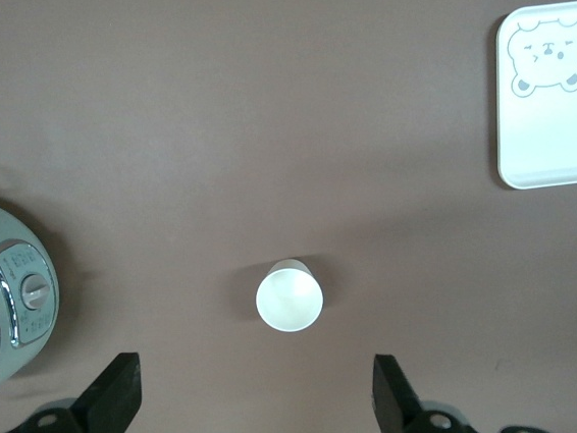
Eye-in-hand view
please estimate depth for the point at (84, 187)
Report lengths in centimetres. Approx. 51.0 cm
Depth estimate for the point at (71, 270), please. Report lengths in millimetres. Approx. 526 mm
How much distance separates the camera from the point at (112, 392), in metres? Approx. 0.124 m
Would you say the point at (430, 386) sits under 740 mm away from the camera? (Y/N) Y
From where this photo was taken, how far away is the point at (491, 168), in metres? Approx. 0.525 m
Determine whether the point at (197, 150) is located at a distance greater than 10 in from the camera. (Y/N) Y
